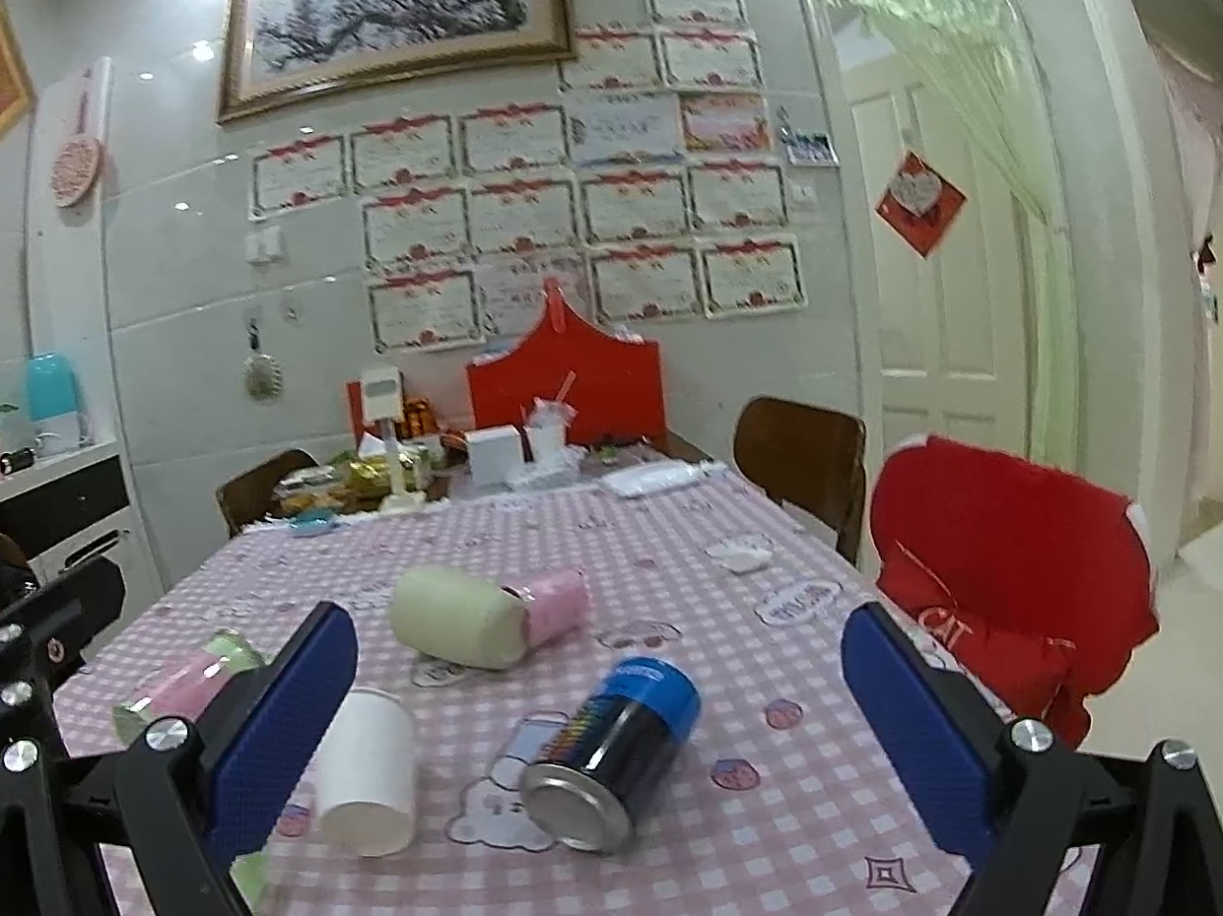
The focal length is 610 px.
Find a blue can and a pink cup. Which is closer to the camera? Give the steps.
Blue can: at (591, 785), depth ~ 25.3 cm
Pink cup: at (559, 594), depth ~ 50.1 cm
Compare the depths: 25.3 < 50.1
Closer: blue can
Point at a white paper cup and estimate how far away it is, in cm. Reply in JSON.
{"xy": [367, 746], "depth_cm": 29.2}
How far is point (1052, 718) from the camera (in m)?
0.432
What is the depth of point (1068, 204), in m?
1.539
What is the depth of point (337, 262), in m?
1.366
